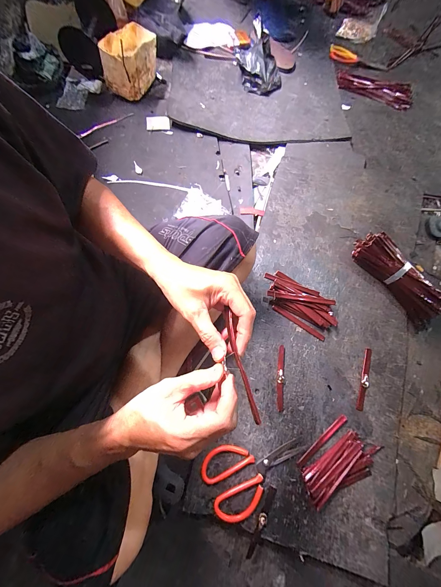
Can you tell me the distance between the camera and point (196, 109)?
0.780 m

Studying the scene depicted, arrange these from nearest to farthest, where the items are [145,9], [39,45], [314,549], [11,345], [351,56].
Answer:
[11,345]
[314,549]
[39,45]
[145,9]
[351,56]

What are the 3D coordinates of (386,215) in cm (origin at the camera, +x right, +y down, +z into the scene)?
(47.6, -22.6, 69.8)

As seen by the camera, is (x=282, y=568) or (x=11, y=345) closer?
(x=11, y=345)

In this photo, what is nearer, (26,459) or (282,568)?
(26,459)

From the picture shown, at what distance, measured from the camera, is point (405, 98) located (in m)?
0.846

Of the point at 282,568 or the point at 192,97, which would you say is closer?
the point at 282,568

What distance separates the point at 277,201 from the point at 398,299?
1.362ft

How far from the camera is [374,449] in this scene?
1.691ft

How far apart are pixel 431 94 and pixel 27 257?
133.1 cm

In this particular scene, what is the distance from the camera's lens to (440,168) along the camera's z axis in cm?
76.9

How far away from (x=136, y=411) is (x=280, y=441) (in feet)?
1.301

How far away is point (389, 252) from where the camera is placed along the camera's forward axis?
604mm

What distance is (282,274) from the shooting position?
24.99 inches

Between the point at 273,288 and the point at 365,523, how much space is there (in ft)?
1.673

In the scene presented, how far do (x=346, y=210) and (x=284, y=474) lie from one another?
0.685m

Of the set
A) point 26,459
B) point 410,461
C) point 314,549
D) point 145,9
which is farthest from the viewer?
point 145,9

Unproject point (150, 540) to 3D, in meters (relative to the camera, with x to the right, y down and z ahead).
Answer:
(-0.139, 0.490, 0.482)

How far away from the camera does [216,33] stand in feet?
2.942

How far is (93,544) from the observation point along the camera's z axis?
31.0 cm

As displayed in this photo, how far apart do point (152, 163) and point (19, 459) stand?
70.0 cm

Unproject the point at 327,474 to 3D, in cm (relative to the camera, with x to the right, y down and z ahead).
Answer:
(21.4, 36.3, 48.7)

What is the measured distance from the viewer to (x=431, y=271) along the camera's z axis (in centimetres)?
69.0
